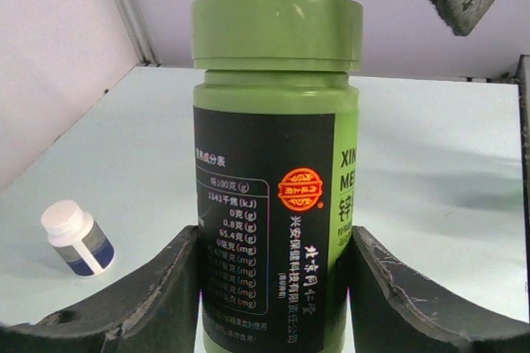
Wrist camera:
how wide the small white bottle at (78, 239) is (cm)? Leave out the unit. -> 5
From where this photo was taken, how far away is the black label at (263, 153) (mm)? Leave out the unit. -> 111
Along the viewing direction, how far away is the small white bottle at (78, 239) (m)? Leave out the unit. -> 0.46
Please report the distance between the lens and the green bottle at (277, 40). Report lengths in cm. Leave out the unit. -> 10
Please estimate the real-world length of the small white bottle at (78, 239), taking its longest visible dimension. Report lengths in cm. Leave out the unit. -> 9
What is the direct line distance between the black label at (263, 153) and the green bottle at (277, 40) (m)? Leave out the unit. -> 0.03
